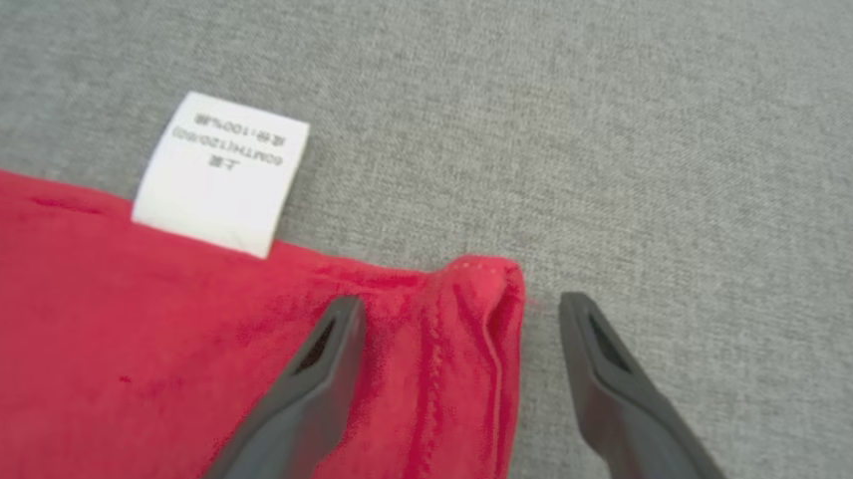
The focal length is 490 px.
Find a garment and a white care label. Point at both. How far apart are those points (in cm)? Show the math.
Garment: at (50, 347), depth ~ 9.1 cm
White care label: at (231, 147), depth ~ 10.5 cm
Difference across the image ~ 5.0 cm
Depth difference = 10.5 - 9.1 = 1.4 cm
Distance = sqrt(difference across the image**2 + depth difference**2) = sqrt(5.0**2 + 1.4**2) = 5.2 cm
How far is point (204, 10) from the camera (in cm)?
12.6
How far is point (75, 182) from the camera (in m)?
0.103
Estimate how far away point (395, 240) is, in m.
0.111
